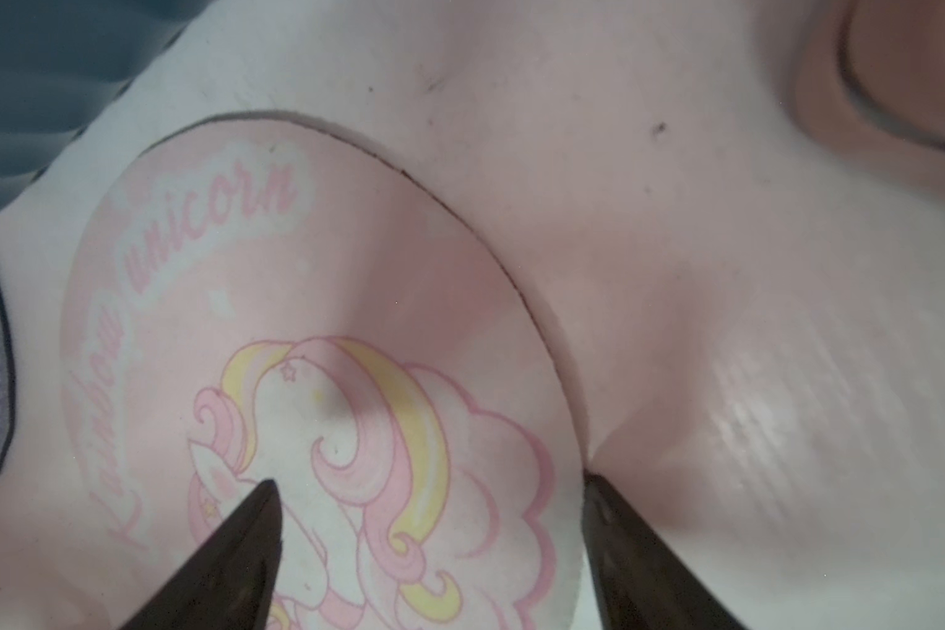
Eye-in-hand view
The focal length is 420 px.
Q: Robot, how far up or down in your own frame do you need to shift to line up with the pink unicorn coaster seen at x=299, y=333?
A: Around 2.1cm up, I think.
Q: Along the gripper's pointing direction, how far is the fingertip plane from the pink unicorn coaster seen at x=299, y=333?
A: 3.1cm.
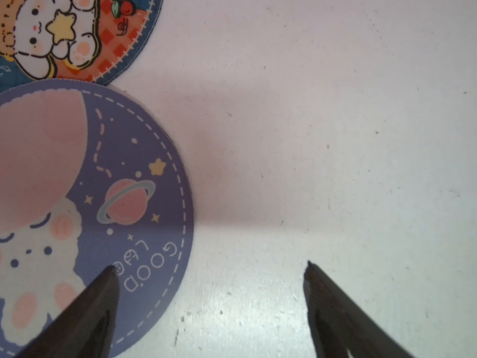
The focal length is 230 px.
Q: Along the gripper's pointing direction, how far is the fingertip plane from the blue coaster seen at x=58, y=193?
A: 6.6cm.
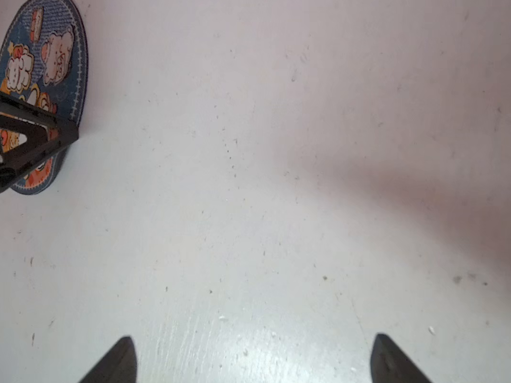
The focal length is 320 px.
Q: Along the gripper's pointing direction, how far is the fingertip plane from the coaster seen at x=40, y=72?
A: 25.5cm.
